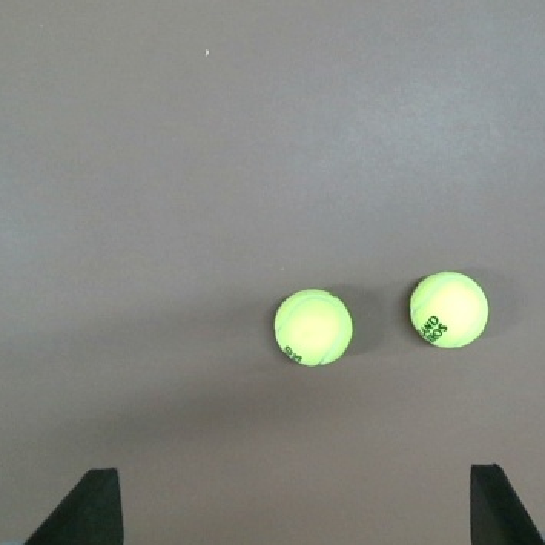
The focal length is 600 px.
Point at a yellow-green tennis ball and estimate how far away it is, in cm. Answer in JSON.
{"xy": [312, 323], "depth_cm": 50.0}
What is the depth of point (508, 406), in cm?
56.6
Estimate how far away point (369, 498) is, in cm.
57.6
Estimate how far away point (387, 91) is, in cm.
54.0
